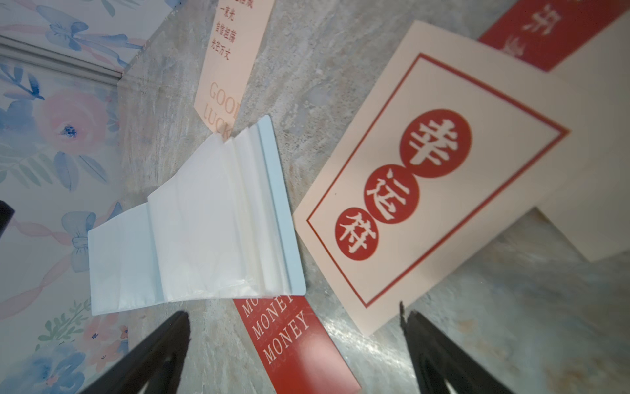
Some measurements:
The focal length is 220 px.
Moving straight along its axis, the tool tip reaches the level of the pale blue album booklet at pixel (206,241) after 14.8 cm.
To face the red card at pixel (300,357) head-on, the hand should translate 0.1 cm left and 10.4 cm down.
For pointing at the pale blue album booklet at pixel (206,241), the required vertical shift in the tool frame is down.
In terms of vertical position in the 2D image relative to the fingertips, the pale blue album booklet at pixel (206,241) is further up.
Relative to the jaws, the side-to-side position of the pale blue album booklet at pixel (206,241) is 11.4 cm left.
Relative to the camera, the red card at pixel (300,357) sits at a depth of 18.2 cm.
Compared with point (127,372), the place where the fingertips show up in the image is higher.
